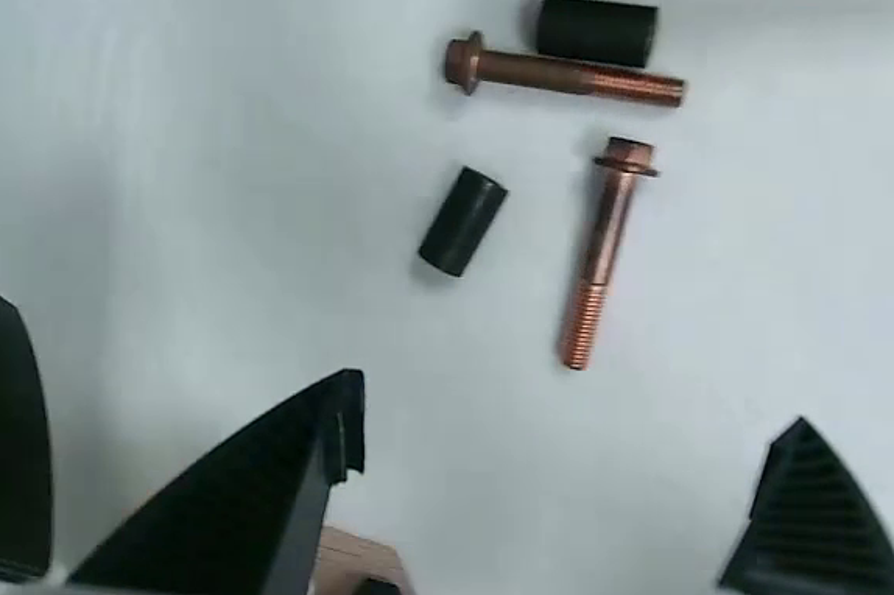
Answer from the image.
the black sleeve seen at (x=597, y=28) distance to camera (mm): 207
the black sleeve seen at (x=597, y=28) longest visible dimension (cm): 3.5
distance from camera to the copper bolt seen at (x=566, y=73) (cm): 21.7
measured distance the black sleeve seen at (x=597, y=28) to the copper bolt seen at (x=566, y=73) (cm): 1.6
